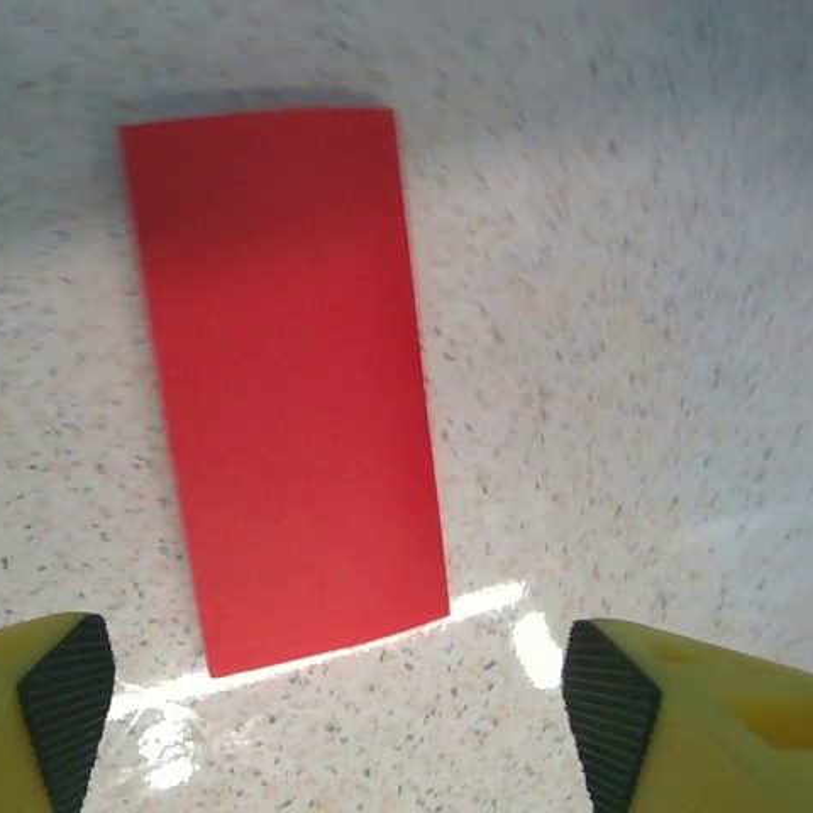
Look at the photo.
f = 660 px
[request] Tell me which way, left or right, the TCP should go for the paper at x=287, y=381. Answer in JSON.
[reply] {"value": "left"}
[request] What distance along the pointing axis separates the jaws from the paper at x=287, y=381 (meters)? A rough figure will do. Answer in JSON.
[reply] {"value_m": 0.15}
